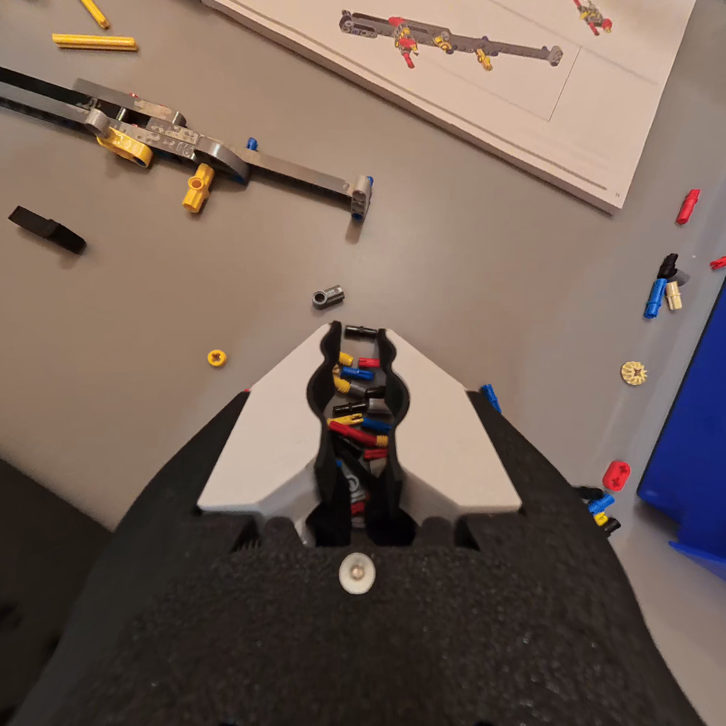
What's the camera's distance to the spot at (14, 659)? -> 10.2 centimeters
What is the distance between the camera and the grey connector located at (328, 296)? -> 14.9 centimeters
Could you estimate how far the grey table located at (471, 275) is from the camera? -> 16.6 centimeters
